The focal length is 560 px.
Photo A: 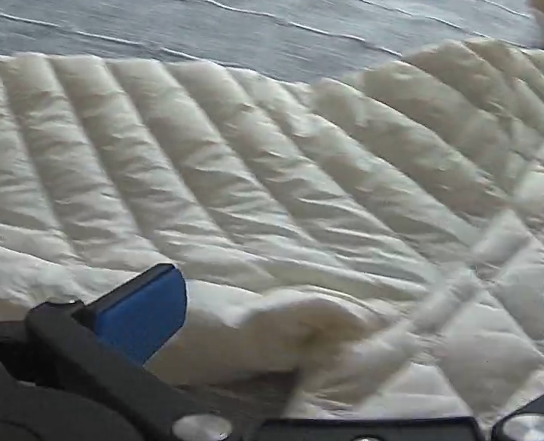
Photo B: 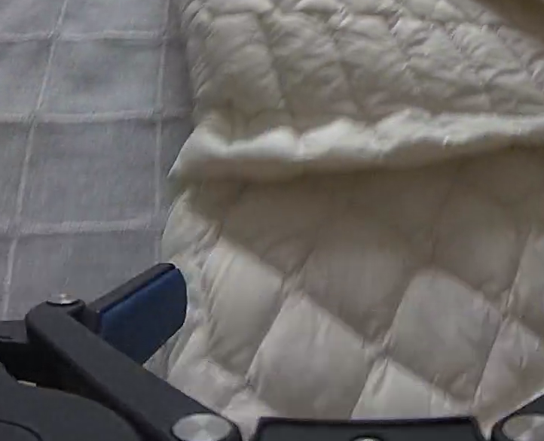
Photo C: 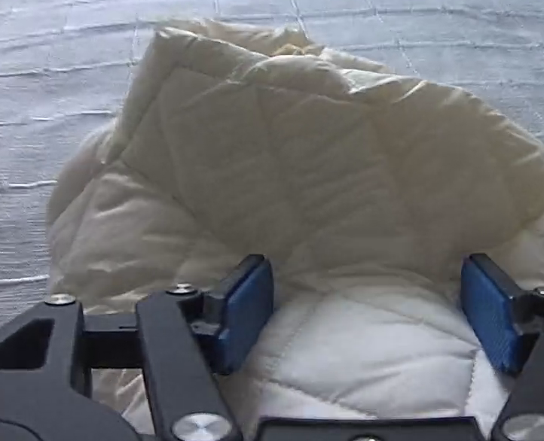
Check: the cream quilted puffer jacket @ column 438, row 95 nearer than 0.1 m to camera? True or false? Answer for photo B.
false
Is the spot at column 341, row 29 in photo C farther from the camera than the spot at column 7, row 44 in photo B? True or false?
true
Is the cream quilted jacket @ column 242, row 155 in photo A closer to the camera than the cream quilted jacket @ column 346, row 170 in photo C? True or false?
false
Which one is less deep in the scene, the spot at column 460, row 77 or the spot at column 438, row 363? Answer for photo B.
the spot at column 438, row 363
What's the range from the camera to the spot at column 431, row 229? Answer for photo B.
0.245 m
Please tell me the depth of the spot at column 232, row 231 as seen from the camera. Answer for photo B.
0.243 m
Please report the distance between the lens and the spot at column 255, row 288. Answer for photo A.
0.237 m
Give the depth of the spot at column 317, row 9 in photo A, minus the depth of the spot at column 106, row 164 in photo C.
0.259 m
